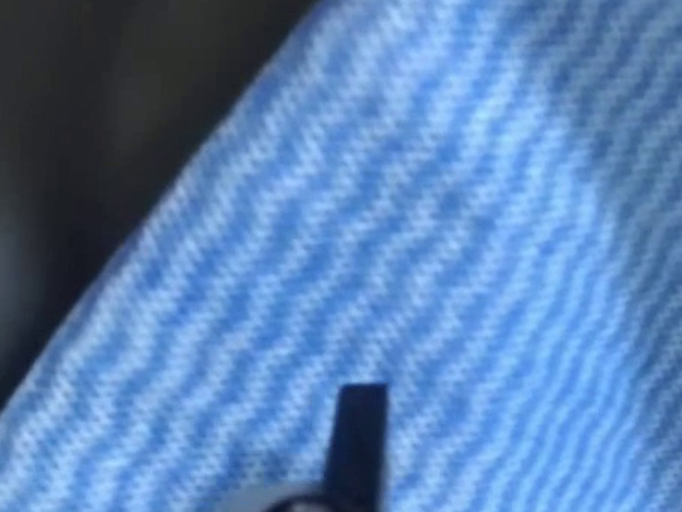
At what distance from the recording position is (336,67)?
0.605 ft

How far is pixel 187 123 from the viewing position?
0.664 feet

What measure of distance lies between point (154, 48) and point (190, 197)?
0.026 m

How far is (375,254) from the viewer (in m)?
0.196

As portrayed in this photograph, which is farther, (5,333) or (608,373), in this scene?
(608,373)

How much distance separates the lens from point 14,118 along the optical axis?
0.575ft

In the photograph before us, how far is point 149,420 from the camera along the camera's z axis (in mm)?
191

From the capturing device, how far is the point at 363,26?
0.601 ft

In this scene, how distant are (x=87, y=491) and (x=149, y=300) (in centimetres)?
3.5

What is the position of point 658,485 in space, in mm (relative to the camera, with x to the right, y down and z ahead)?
(66, 48, 222)

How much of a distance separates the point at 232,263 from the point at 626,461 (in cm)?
9.2

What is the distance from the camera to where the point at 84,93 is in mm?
186

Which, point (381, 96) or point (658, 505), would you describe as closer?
point (381, 96)

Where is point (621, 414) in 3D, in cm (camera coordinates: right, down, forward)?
(5.7, 3.2, 21.8)

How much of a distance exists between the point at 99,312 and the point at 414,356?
5.7 centimetres

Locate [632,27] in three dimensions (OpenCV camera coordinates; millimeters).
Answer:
(51, -40, 192)

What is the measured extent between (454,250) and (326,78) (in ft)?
0.127

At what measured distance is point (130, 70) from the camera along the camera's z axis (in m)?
0.191

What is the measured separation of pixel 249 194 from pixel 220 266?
0.53 inches

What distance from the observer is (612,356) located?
21.4 cm

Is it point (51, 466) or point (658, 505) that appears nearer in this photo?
point (51, 466)
